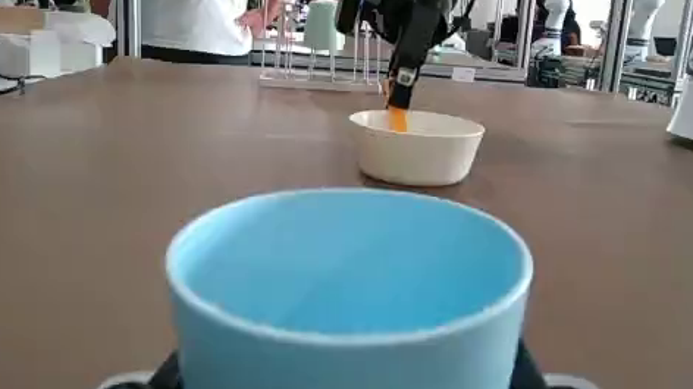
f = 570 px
**Question:** how much distance between gripper fingers and the blue cup at pixel x=344, y=351
A rough figure will do.
**Answer:** ~0.08 m.

